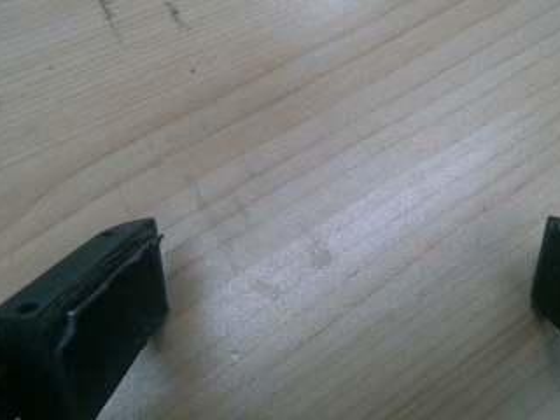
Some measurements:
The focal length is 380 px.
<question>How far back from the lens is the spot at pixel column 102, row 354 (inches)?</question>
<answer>It's roughly 3in from the lens.</answer>
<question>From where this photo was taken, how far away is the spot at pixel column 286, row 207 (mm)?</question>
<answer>The camera is 106mm from the spot at pixel column 286, row 207.</answer>
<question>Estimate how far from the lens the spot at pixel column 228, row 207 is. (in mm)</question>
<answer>It's 107mm away.</answer>
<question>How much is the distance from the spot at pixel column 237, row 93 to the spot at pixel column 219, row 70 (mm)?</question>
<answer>~11mm</answer>
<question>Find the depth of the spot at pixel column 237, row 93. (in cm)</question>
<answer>Close to 12cm.</answer>
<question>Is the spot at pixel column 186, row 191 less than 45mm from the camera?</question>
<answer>no</answer>
